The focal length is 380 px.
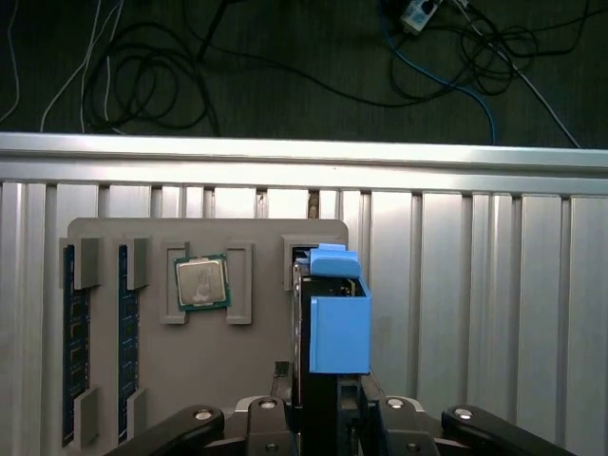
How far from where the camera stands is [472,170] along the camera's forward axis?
29.4 cm

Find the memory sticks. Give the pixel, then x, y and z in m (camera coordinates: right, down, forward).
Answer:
(72, 352), at (-0.159, 0.083, 0.256)

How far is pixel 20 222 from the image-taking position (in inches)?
11.11

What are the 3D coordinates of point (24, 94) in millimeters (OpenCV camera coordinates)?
(-848, -420, 1125)

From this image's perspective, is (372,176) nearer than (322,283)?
No

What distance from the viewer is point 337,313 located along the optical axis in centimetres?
11.5

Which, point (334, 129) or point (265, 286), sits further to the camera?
point (334, 129)

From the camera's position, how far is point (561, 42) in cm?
115.6

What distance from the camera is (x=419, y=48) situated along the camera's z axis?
3.779ft

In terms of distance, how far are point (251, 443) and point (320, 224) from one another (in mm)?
203

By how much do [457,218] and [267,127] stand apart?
92.7 centimetres

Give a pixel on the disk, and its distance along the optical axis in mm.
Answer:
(337, 324), 115 mm

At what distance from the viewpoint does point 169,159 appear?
287 millimetres

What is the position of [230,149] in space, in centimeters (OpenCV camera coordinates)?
(-5.6, -6.4, 28.7)

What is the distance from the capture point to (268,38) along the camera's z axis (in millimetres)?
1137

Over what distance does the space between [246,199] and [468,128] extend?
1073mm

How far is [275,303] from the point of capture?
27.8 cm

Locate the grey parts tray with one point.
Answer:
(248,389)

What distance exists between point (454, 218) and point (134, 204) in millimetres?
247

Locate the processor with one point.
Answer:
(201, 281)
